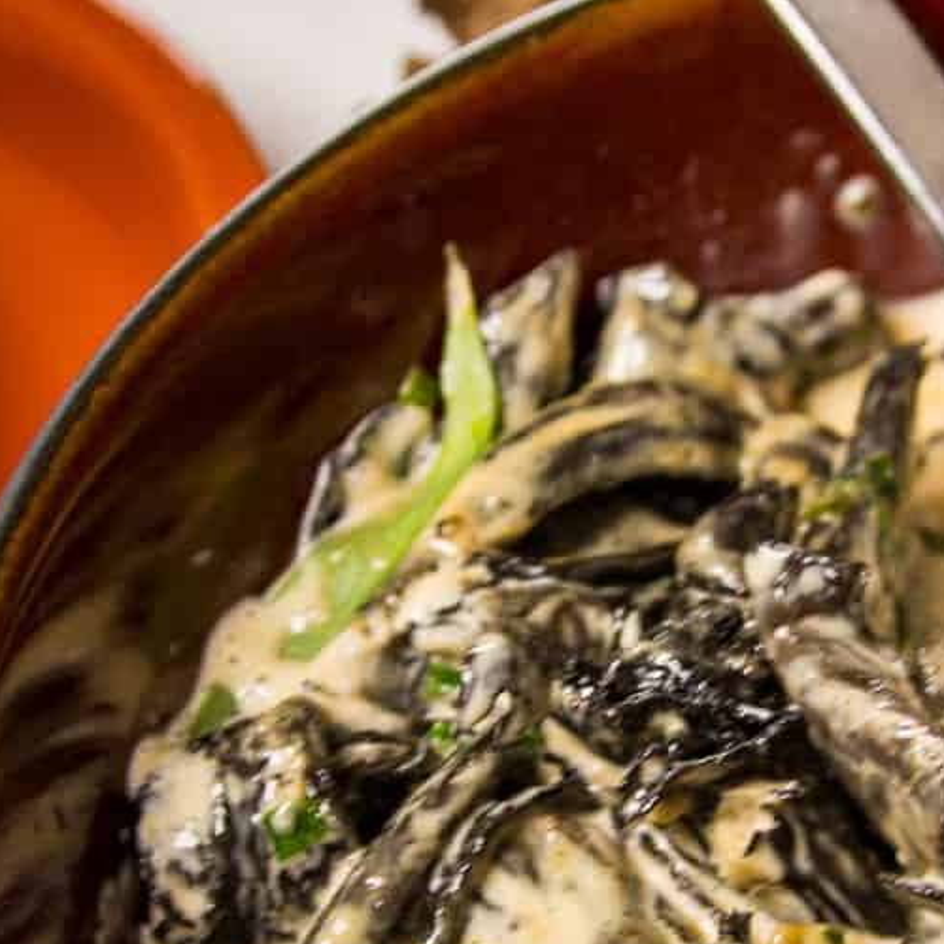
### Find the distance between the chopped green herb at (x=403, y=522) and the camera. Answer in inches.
14.3 inches

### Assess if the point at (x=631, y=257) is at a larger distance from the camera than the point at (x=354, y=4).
No

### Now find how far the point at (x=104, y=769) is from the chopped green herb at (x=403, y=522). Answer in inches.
1.2 inches

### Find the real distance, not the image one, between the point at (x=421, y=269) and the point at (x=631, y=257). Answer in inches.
0.8 inches

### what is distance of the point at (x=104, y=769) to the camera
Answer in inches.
13.8 inches

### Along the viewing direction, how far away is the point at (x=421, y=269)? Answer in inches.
14.7 inches

